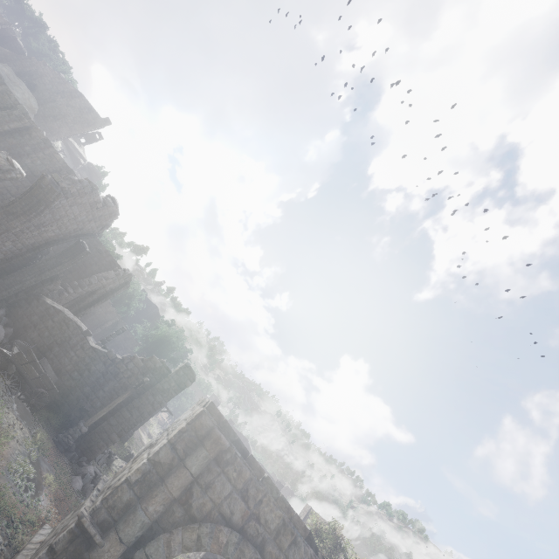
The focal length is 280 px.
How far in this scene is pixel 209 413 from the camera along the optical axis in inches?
336

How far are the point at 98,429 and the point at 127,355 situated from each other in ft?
13.5

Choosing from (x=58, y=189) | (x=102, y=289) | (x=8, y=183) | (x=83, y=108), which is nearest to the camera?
(x=58, y=189)

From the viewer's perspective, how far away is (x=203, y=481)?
790 cm

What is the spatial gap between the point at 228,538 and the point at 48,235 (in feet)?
46.9

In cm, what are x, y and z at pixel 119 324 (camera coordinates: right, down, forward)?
(-2471, 694, 4309)

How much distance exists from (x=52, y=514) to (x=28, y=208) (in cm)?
1126

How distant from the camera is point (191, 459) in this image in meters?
7.81

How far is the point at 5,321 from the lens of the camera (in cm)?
1490

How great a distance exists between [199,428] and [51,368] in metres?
11.8

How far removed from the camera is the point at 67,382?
1584 centimetres

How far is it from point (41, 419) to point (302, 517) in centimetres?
4427

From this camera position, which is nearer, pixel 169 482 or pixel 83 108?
pixel 169 482

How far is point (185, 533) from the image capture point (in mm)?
7289

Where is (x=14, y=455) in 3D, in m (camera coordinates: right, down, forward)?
(-9.28, 6.16, 9.78)

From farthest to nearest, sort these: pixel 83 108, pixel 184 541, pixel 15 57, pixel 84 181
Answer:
pixel 83 108 > pixel 15 57 > pixel 84 181 > pixel 184 541

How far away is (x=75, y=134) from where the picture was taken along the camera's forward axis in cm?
4938

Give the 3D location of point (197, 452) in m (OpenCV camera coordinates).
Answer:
(-2.32, 4.90, 7.95)

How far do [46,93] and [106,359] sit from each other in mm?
53388

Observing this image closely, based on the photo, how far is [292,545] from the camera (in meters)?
8.16

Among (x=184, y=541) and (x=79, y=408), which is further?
(x=79, y=408)

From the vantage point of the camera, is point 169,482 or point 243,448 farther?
point 243,448

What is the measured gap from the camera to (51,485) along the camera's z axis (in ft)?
35.0
